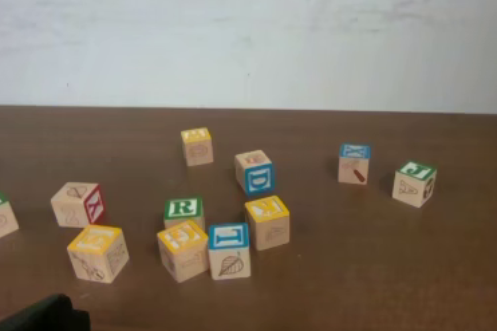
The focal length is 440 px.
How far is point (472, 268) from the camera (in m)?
0.352
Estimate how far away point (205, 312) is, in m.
0.311
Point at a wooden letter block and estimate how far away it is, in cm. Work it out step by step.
Position in the image: (268, 212)
Edge pixels: (264, 199), (276, 246)
Span in the image = √((276 − 264)² + (246 − 199)²) = 49 px
Real span ≈ 4.1 cm
Depth = focal length × real span / span in the image = 440 × 4.1 / 49 = 36.8 cm
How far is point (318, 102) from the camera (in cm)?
64.0
